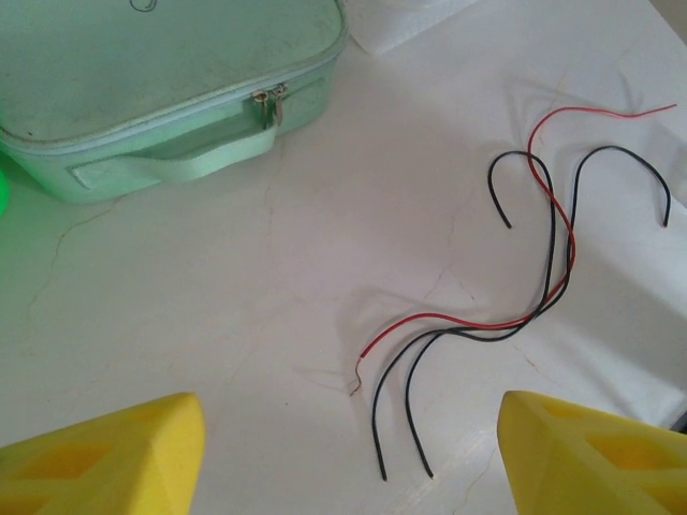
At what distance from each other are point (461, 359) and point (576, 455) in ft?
0.985

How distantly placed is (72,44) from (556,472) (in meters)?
0.333

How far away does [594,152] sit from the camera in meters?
0.440

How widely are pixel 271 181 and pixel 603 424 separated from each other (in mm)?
321

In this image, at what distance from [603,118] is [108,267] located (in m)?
0.507

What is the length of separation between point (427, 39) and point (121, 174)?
1.071 feet

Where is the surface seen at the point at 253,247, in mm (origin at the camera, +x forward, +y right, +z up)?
(343, -73, 8)

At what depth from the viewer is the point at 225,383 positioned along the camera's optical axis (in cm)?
31.2

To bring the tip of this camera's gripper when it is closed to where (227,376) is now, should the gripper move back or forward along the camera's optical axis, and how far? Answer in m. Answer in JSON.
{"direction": "forward", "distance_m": 0.220}

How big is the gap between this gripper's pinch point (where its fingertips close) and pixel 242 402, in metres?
0.241

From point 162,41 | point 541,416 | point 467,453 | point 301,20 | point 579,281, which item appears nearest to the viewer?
point 541,416

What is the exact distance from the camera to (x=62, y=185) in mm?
288

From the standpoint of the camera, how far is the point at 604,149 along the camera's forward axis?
1.458 feet

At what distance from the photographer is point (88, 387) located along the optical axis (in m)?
0.293

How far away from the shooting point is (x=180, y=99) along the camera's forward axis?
270 millimetres

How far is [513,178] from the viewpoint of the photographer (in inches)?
16.18

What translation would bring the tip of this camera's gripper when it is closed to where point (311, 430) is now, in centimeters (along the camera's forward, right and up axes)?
(22.1, -2.6, -9.5)

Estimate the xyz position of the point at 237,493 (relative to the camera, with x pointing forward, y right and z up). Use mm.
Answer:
(295, -75, -166)

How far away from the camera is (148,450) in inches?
2.76

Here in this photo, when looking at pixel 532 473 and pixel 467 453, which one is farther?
pixel 467 453

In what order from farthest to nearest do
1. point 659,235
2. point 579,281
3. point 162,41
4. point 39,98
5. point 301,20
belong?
point 659,235, point 579,281, point 301,20, point 162,41, point 39,98

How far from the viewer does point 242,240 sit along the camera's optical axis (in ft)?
1.122

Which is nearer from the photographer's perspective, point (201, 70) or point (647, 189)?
point (201, 70)

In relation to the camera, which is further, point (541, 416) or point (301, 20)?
point (301, 20)

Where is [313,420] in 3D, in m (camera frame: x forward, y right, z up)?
(0.317, -0.023, -0.123)

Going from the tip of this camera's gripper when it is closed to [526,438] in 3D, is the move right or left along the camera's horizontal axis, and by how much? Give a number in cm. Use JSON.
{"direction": "right", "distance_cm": 3.4}

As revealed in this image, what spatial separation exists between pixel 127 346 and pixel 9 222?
0.420ft
